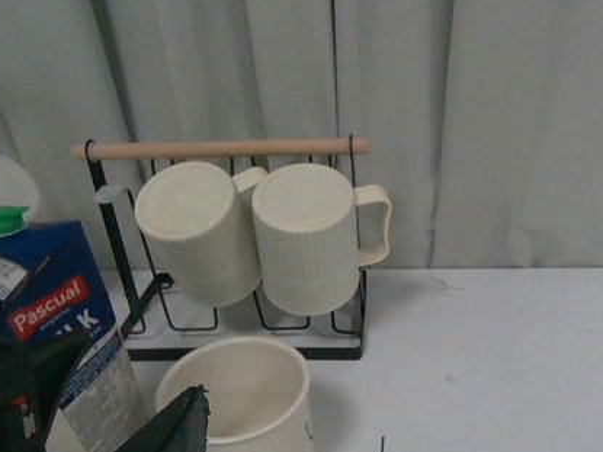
[INFO] the milk @ x=15, y=327 lateral position vs fingertips (millimetres; use signs: + is right): -186
[INFO] jaw tips to the milk @ x=15, y=327 forward along the approach axis (millimetres): 153
